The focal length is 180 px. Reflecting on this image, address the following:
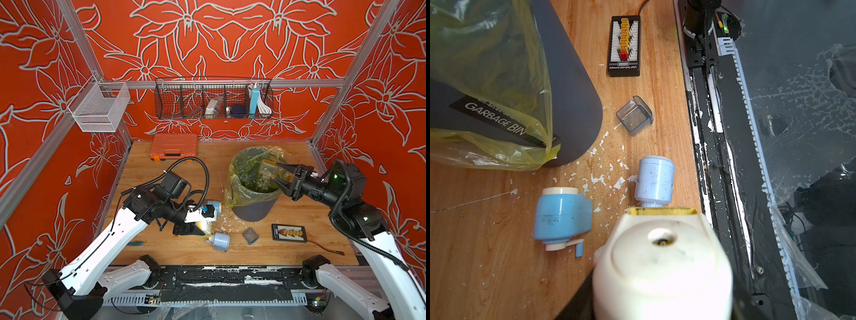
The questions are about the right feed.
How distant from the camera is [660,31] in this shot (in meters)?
0.416

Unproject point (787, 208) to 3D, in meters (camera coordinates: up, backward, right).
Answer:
(-0.079, -0.292, 0.256)

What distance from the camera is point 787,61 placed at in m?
0.358

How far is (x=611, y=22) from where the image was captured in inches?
17.26

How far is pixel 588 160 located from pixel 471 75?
0.233m

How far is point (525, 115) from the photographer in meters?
0.190

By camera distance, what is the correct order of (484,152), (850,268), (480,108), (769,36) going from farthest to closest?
(769,36)
(850,268)
(484,152)
(480,108)

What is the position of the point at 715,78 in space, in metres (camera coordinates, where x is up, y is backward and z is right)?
(0.165, -0.369, 0.159)

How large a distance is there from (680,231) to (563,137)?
0.261m

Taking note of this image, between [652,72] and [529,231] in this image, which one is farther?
[652,72]

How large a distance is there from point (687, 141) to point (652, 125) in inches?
3.07

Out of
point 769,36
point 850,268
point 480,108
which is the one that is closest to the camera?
point 480,108

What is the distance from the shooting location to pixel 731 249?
11.48 inches

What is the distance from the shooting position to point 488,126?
193mm

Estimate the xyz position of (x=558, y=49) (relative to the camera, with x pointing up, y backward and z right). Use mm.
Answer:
(118, -214, -95)

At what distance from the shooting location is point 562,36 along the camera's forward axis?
9.01 inches

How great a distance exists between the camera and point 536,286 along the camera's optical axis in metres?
0.321

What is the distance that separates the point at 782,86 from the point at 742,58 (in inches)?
4.02

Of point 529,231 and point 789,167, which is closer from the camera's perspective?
point 789,167

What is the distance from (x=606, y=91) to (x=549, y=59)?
7.90 inches

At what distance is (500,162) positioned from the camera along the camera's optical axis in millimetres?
217

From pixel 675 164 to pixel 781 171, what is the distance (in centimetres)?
19.7

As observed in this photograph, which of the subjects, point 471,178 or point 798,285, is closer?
point 798,285
